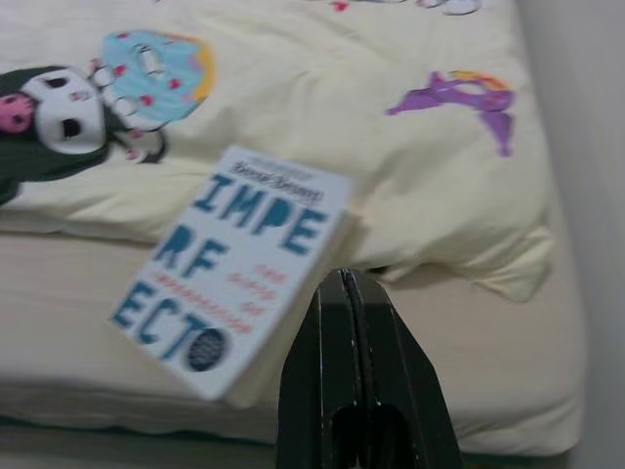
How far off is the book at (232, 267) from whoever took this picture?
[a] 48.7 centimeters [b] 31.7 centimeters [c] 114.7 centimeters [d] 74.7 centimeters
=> [b]
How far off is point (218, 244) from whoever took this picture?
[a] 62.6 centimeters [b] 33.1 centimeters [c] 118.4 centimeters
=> [b]
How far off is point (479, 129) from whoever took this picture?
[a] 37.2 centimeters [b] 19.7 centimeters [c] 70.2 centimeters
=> [a]
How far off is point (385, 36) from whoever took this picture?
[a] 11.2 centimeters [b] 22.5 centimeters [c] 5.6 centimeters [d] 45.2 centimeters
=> [d]
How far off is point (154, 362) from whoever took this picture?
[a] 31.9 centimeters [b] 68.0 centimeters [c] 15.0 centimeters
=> [a]
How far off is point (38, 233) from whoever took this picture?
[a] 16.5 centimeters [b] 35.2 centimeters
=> [b]
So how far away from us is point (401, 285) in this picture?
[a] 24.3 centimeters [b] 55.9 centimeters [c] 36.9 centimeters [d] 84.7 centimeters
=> [c]
